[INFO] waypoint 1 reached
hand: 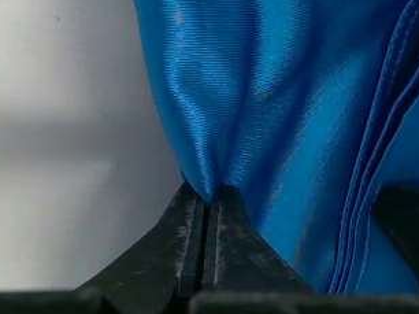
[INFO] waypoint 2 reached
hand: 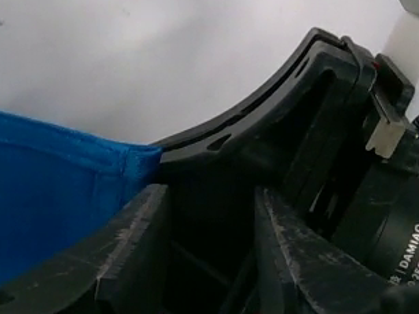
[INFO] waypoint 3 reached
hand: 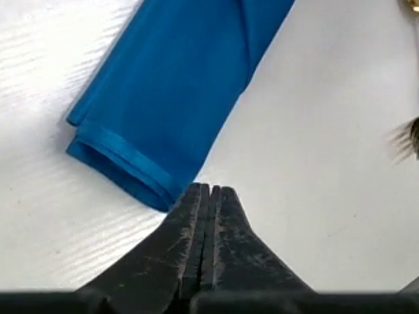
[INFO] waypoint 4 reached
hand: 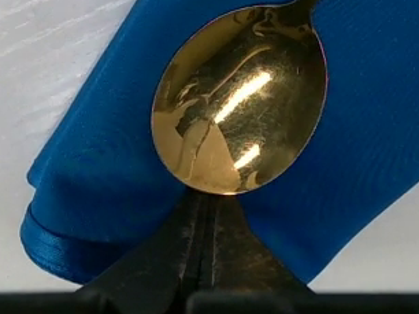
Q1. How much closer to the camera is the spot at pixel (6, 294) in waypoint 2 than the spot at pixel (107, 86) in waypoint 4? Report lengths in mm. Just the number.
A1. 54

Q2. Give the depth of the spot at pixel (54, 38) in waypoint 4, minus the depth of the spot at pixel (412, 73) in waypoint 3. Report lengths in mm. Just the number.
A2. -321

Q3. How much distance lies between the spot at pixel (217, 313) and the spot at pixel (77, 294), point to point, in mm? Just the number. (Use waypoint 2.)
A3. 91

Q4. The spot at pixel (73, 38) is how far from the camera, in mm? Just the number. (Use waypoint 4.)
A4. 131

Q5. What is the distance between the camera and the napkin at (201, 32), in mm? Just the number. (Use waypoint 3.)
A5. 323

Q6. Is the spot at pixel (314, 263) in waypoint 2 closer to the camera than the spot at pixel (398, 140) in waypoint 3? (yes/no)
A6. Yes.

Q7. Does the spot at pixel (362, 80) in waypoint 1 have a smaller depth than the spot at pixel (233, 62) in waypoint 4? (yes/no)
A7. No.

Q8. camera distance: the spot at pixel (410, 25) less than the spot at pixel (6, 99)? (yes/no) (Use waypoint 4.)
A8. Yes.

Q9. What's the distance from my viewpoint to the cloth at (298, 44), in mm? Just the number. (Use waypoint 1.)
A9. 159

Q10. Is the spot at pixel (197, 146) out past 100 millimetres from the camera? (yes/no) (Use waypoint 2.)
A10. Yes.

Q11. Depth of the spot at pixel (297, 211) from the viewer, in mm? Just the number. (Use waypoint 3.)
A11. 383

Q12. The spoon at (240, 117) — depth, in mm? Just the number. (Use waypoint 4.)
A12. 126

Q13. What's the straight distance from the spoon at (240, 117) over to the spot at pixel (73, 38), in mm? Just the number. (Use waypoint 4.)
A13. 45

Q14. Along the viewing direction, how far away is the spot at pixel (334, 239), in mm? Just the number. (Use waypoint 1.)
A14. 201

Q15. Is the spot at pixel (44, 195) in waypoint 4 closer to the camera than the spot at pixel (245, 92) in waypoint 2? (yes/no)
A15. Yes.

